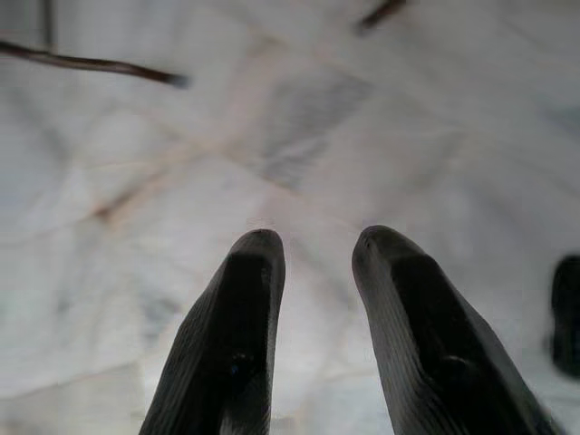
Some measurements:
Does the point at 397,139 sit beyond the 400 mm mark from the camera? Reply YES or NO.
YES
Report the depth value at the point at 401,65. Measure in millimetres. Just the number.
774
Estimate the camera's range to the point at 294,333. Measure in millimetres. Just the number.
649
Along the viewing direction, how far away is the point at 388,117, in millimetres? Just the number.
760
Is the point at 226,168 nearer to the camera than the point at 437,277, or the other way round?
point at 437,277
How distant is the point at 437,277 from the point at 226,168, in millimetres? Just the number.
710
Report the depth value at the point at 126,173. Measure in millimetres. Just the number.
776
